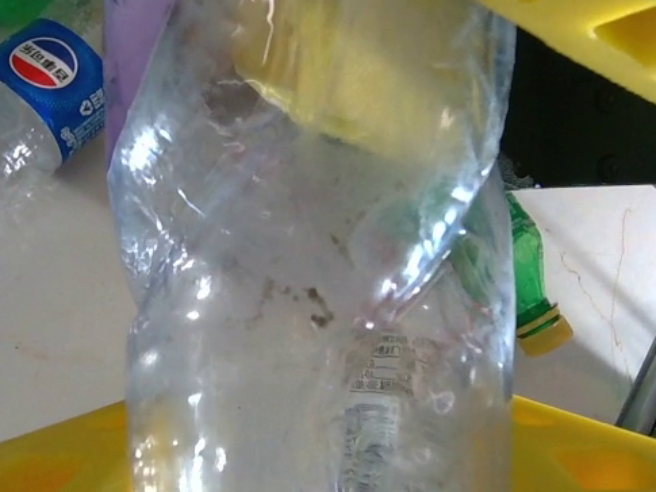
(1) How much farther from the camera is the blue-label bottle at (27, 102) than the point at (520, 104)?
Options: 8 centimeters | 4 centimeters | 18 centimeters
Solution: 8 centimeters
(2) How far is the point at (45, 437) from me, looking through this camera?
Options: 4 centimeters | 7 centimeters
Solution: 7 centimeters
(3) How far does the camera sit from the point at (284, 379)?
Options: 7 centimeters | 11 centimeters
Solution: 7 centimeters
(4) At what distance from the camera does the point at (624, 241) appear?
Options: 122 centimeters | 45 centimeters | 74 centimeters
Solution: 45 centimeters
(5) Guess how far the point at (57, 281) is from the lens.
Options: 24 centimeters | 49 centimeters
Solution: 24 centimeters
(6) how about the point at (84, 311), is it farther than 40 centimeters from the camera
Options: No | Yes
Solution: No
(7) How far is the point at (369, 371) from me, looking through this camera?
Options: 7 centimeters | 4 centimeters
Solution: 7 centimeters
